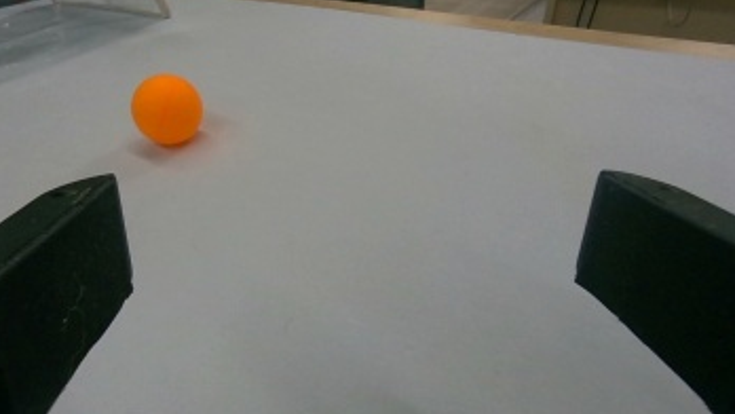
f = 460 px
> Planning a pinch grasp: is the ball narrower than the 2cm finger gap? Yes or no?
No.
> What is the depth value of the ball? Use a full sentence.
The camera sees the ball at a depth of 25cm.
